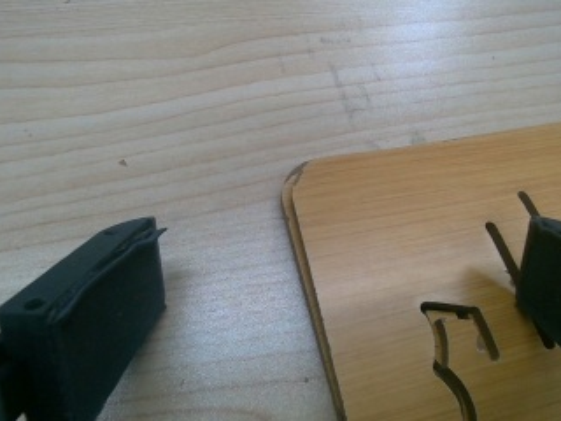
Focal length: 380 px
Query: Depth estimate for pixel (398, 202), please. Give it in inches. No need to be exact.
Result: 4
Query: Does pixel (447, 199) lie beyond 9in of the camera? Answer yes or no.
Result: no
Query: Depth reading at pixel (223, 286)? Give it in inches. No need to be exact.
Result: 4
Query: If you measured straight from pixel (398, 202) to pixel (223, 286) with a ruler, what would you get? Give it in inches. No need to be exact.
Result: 2
